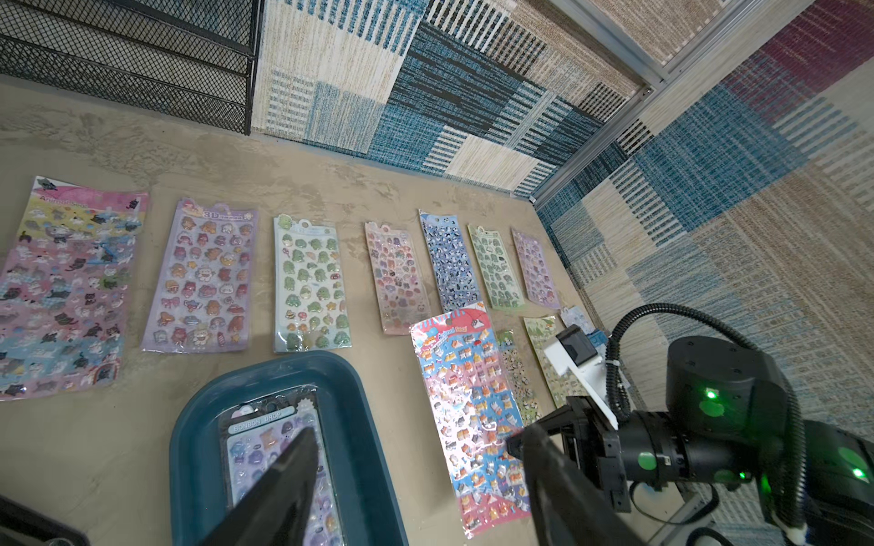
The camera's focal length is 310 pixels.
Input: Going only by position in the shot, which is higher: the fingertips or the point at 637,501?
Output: The fingertips.
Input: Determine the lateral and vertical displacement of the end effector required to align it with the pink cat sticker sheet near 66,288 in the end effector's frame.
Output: 35.1 centimetres to the left, 6.7 centimetres down.
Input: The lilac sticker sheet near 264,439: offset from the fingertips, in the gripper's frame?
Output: 16.5 centimetres to the left, 20.9 centimetres down, 14.6 centimetres forward.
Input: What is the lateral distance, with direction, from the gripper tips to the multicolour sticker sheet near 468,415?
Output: 5.2 centimetres to the right.
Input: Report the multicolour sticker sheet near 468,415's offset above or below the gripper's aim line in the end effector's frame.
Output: 21.6 centimetres down.
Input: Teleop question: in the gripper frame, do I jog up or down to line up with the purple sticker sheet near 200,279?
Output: Down.
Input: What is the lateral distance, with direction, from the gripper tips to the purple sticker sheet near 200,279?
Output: 26.5 centimetres to the left.
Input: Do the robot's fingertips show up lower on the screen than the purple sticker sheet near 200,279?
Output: Yes.
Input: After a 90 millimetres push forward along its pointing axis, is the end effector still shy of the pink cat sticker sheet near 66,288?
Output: Yes.
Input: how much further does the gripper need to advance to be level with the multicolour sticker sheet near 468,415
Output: 17.8 centimetres.
